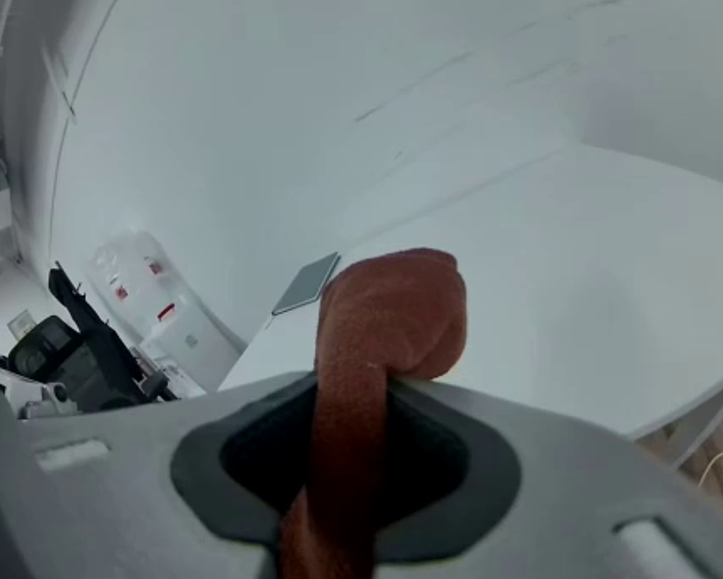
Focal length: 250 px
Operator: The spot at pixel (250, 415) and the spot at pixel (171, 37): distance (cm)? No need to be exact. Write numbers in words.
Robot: one hundred twenty centimetres
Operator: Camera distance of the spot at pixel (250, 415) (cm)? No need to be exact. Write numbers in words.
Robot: seven centimetres
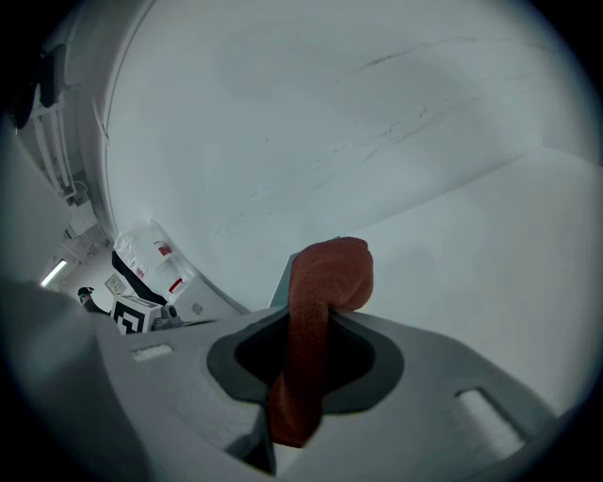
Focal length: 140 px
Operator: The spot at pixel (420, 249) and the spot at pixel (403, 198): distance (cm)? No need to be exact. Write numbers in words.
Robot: fifteen centimetres
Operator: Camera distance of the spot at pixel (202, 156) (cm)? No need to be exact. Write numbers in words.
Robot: thirty-six centimetres
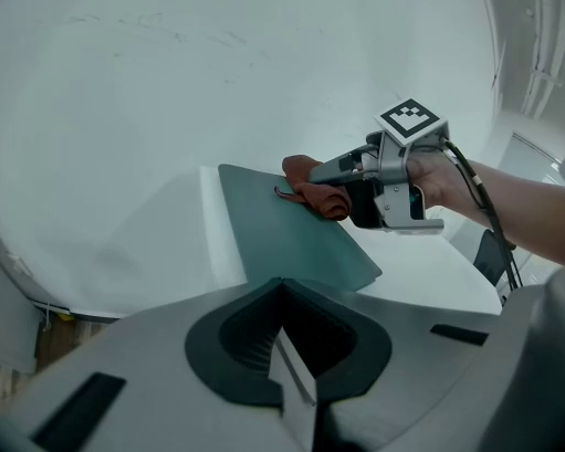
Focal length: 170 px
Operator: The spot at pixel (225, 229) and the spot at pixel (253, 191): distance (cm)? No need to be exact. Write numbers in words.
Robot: eight centimetres
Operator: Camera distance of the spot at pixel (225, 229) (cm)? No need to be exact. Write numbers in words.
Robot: sixteen centimetres
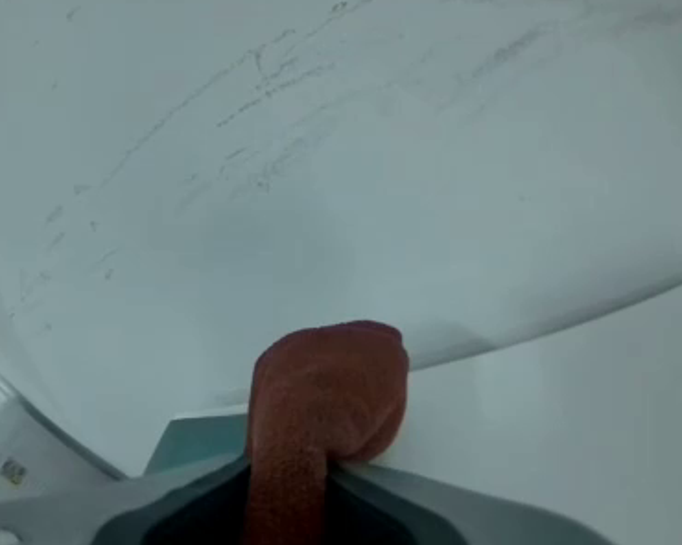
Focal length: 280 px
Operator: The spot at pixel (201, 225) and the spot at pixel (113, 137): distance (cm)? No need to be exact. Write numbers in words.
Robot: eight centimetres
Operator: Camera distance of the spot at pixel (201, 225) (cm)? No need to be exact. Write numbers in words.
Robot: sixteen centimetres
